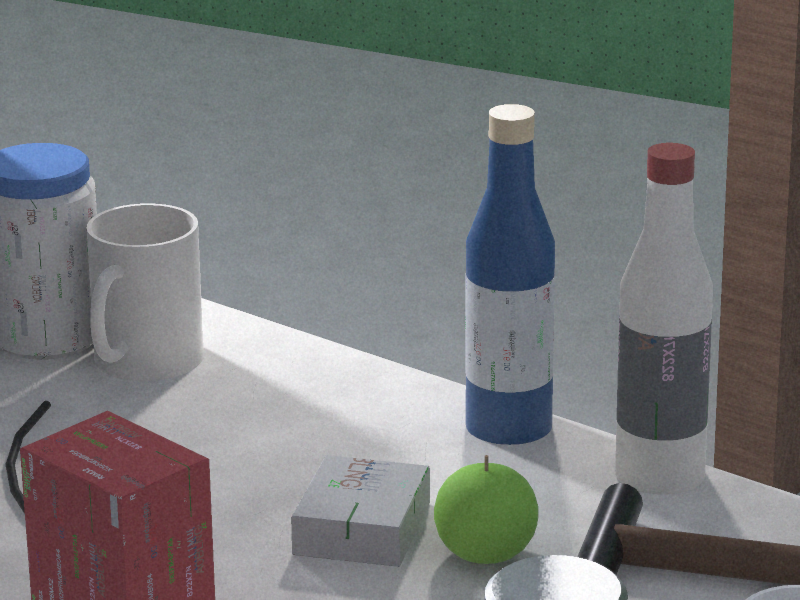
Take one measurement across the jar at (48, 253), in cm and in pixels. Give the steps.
True size ≈ 15.7 cm
Edges: (48, 143), (48, 358)
Apparent size = 358 - 143 = 215 px
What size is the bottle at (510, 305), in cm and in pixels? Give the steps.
True size ≈ 23.6 cm
Edges: (510, 104), (510, 444)
Apparent size = 444 - 104 = 340 px
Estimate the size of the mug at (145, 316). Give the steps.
True size ≈ 13.1 cm
Edges: (141, 204), (148, 380)
Apparent size = √((148 - 141)² + (380 - 204)²) = 176 px
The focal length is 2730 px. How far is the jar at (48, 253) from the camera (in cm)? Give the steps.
Distance = focal length × true size / apparent size = 2730 × 15.7 / 215 = 199.4 cm
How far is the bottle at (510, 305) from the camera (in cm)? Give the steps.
Distance = focal length × true size / apparent size = 2730 × 23.6 / 340 = 189.5 cm
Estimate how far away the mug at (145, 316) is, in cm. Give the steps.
Distance = focal length × true size / apparent size = 2730 × 13.1 / 176 = 203.2 cm
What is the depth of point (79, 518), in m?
1.50
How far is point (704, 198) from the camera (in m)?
4.71
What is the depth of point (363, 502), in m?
1.73
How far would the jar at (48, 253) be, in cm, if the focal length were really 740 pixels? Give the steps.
Distance = focal length × true size / apparent size = 740 × 15.7 / 215 = 54.0 cm
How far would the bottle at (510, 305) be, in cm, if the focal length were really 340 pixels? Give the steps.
Distance = focal length × true size / apparent size = 340 × 23.6 / 340 = 23.6 cm
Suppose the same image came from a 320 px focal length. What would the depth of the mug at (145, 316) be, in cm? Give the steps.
Distance = focal length × true size / apparent size = 320 × 13.1 / 176 = 23.8 cm
